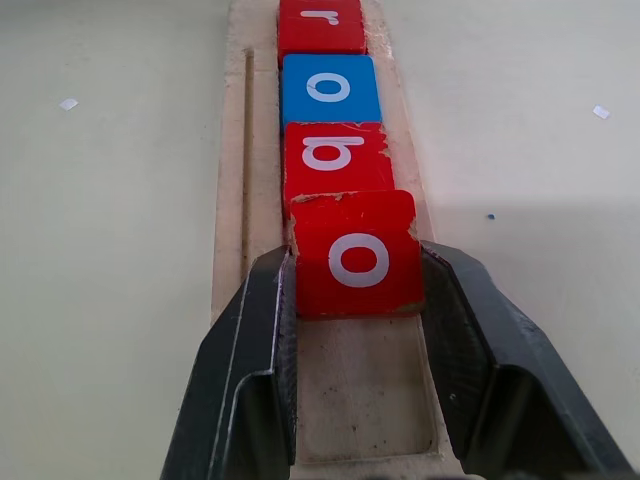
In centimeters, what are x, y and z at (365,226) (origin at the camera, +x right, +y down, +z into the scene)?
(1.2, -0.3, 9.3)

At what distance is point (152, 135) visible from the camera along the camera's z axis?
0.13 meters

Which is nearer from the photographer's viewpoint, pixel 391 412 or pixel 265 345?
pixel 265 345

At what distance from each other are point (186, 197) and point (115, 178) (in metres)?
0.02

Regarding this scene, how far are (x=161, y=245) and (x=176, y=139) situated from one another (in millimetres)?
39

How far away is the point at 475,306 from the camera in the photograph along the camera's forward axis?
0.07m

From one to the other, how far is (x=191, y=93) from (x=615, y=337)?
0.486 ft

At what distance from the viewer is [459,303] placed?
0.226 ft

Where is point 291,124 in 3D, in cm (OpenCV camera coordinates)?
(-0.7, -3.4, 11.7)

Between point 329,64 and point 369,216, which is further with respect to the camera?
point 329,64

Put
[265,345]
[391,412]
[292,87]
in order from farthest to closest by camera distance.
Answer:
[292,87]
[391,412]
[265,345]

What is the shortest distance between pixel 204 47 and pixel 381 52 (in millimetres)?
67

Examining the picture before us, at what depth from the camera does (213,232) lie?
0.369 feet

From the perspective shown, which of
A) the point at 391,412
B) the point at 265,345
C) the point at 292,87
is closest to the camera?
the point at 265,345

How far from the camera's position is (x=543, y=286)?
10.8 centimetres

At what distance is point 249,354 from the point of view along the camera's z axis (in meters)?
0.06

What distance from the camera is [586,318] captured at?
0.341 feet

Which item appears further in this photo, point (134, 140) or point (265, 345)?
point (134, 140)

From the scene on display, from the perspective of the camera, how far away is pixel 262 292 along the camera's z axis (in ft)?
0.24

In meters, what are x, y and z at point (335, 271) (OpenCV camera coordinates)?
(0.005, 0.007, 0.090)

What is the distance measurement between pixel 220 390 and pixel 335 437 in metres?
0.04

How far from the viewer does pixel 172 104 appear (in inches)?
5.33
